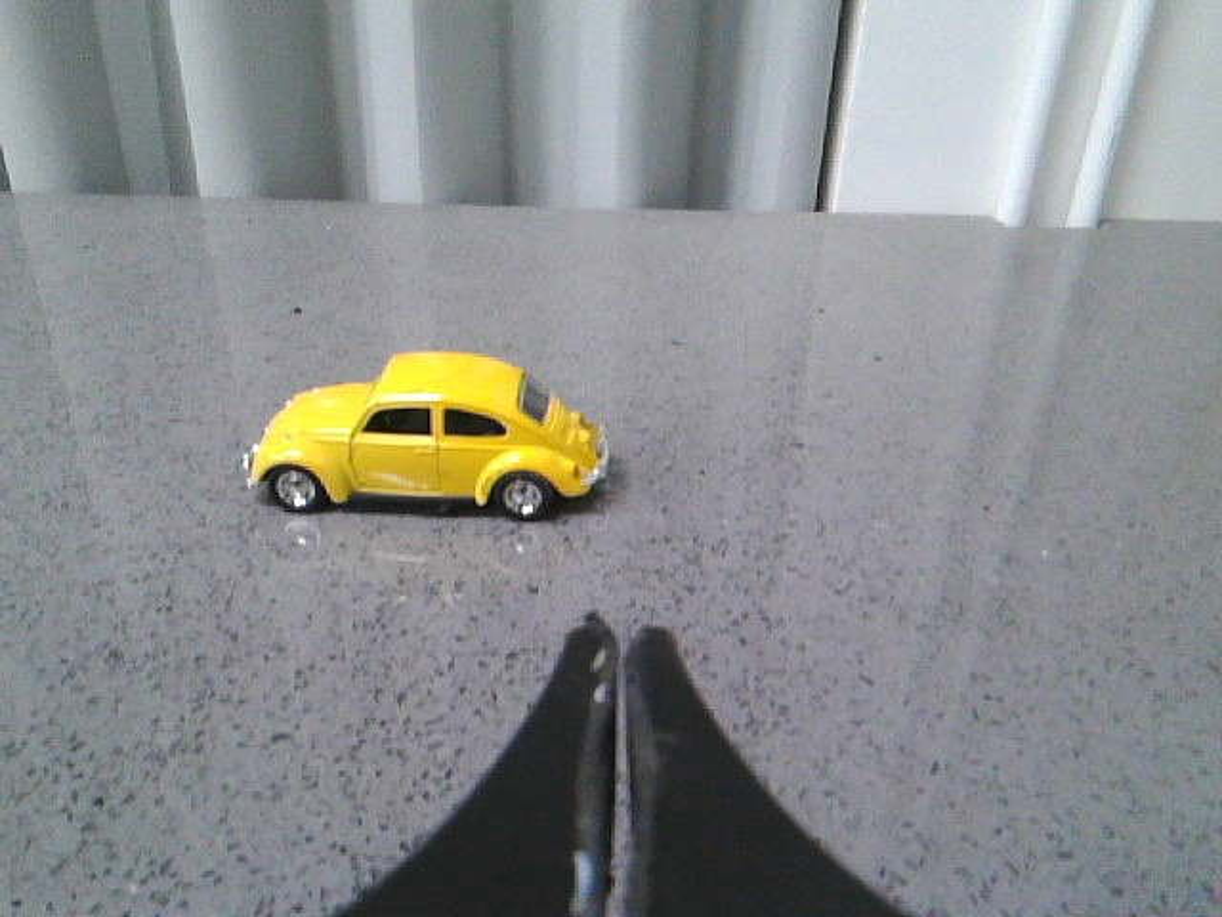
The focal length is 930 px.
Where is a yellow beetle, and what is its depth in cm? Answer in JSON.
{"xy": [451, 425], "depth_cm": 28.0}
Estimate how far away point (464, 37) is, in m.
0.608
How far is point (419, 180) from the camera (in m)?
0.633
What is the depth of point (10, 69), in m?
0.613
